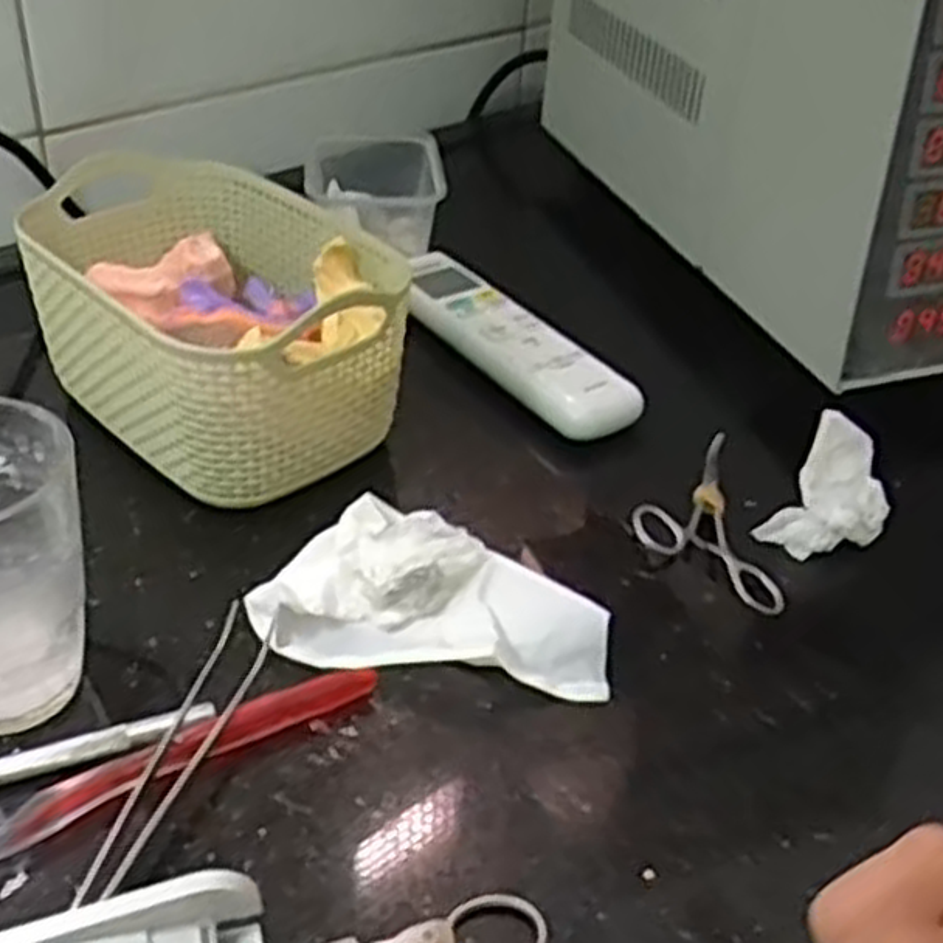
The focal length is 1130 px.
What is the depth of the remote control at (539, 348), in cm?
59.4
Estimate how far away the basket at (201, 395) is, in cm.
50.1
